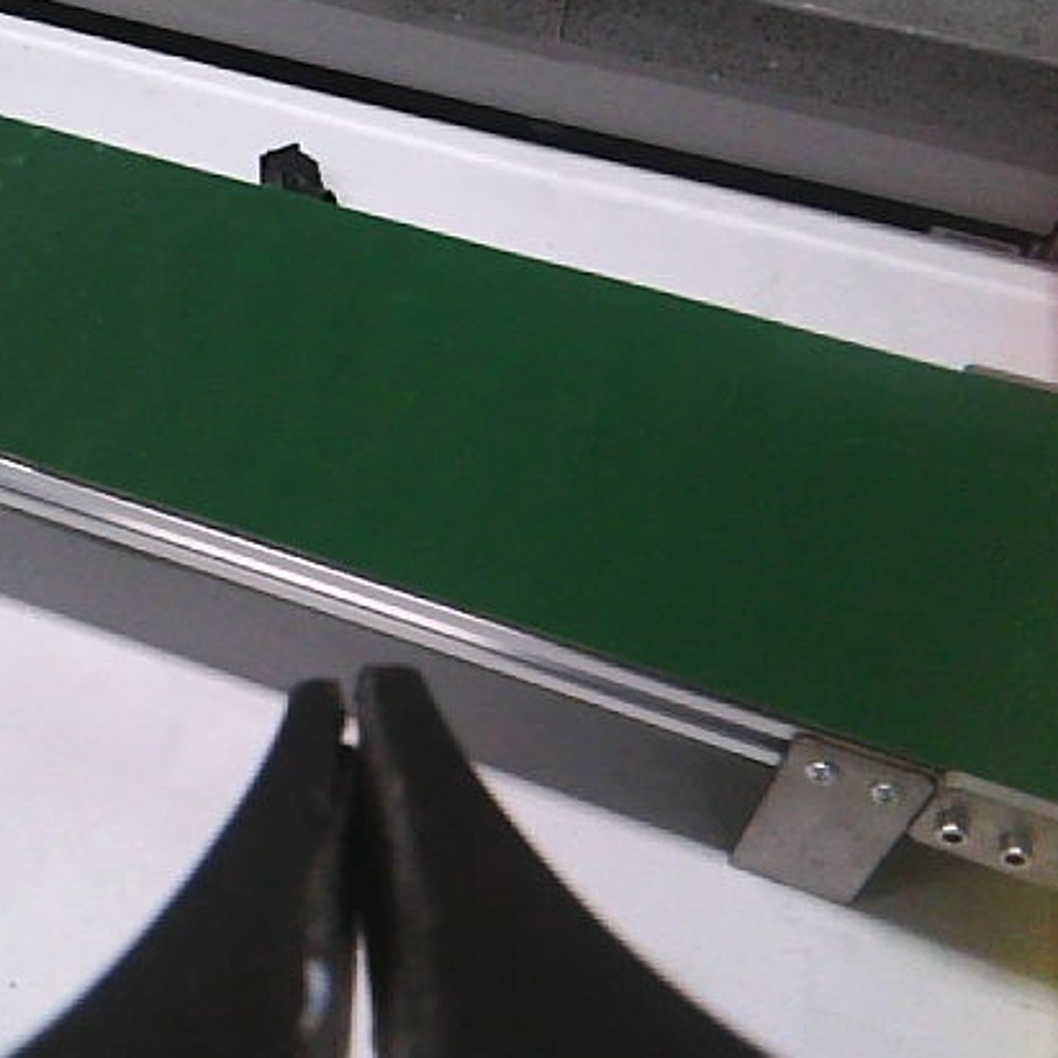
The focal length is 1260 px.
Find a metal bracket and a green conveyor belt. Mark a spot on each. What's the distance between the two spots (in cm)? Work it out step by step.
Metal bracket: at (841, 805), depth ≈ 31.9 cm
Green conveyor belt: at (892, 553), depth ≈ 34.7 cm
Difference in the image plane ≈ 6.5 cm
Depth difference = 34.7 - 31.9 = 2.8 cm
Distance = √(difference in the image plane² + depth difference²) = √(6.5² + 2.8²) = 7.1 cm
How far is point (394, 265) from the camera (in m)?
0.423
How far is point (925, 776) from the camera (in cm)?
30.3
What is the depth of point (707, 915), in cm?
34.8
